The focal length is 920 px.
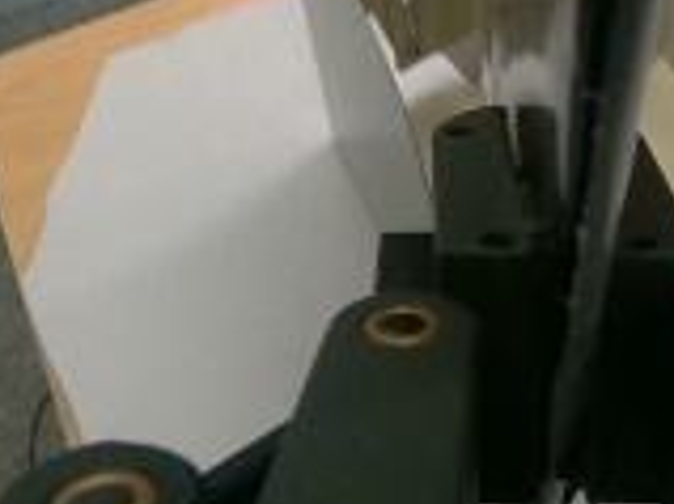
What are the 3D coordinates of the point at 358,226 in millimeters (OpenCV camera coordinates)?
(11, -11, 405)

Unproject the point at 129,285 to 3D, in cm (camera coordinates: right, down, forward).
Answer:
(-8.6, 1.4, 40.8)

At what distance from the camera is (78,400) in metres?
0.385

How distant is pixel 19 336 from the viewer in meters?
1.140

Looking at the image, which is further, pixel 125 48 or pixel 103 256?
pixel 125 48

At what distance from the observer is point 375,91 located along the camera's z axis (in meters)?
0.281

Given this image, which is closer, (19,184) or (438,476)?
(438,476)

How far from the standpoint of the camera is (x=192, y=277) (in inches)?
15.95

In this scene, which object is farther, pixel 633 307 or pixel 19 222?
pixel 19 222

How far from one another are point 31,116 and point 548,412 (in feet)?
1.389

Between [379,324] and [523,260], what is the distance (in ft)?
0.048

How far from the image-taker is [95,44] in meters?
0.486

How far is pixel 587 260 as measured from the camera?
0.072 m

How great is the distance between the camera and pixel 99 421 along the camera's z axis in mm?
379

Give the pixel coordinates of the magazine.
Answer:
(612, 10)

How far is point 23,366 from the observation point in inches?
44.13

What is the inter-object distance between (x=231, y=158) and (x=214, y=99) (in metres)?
0.038

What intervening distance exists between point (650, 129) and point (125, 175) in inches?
9.52
